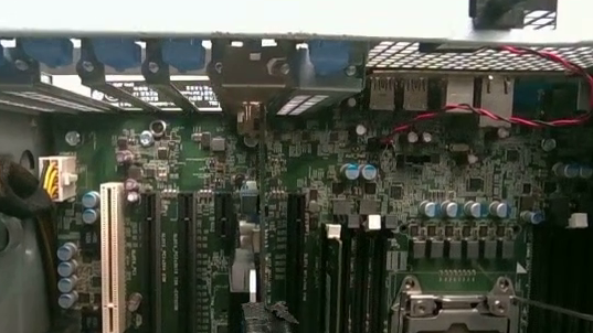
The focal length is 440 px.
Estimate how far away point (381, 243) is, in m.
0.24
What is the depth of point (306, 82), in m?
0.14
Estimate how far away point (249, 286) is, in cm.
17.6
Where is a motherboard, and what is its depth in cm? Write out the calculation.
Position in the image: (387, 232)
Opposite edges: (58, 218), (532, 241)
Apparent size = √((532 − 58)² + (241 − 218)²) = 475 px
True size ≈ 27.4 cm
Distance from the camera = focal length × true size ÷ apparent size = 440 × 27.4 ÷ 475 = 25.4 cm
